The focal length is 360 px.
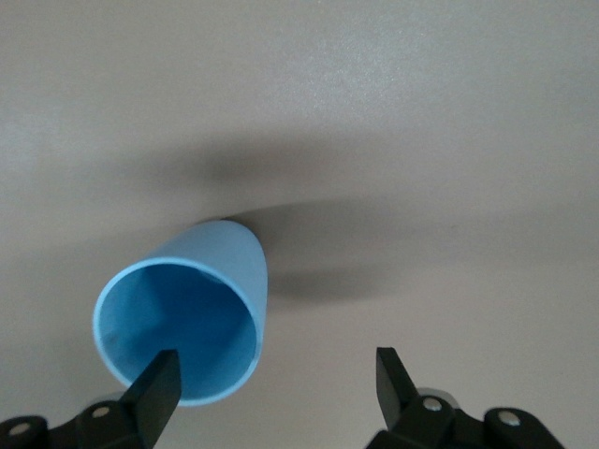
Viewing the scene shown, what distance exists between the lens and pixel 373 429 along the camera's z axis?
1.005 feet

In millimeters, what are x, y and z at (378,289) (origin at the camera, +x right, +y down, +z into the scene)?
(57, 47, 268)

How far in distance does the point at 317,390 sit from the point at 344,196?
0.16m

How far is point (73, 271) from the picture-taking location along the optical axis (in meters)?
0.27

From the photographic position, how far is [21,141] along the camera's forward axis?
24.5 cm

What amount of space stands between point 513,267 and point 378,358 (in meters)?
0.17

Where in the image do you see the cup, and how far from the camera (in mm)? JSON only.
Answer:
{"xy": [188, 319], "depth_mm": 238}

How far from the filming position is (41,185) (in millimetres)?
253

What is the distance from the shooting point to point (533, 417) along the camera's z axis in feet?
0.32

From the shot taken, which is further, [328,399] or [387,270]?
[328,399]

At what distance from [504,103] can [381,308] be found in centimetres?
16.2

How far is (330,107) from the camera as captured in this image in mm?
232

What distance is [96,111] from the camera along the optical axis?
23.7 centimetres

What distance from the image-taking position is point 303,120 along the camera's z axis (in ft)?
0.77

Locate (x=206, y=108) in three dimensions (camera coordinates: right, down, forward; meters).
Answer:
(-0.062, -0.077, 0.235)

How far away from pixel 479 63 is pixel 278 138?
0.13 m

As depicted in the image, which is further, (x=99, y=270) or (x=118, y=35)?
(x=99, y=270)

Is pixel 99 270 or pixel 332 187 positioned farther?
pixel 99 270
